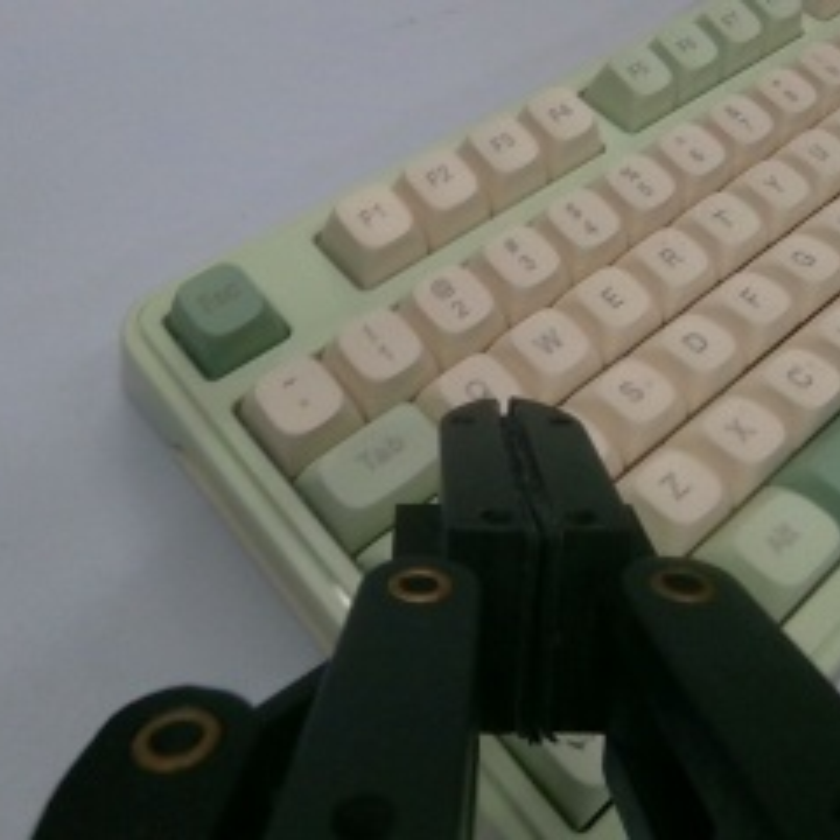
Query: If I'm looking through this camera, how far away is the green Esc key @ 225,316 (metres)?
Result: It's roughly 0.148 metres from the lens.
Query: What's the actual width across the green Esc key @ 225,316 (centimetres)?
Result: I'd estimate 2.0 centimetres.
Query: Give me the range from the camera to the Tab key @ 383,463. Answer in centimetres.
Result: It's about 13.7 centimetres away.
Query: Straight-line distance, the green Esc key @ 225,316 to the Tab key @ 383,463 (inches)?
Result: Around 1.7 inches, point to point.
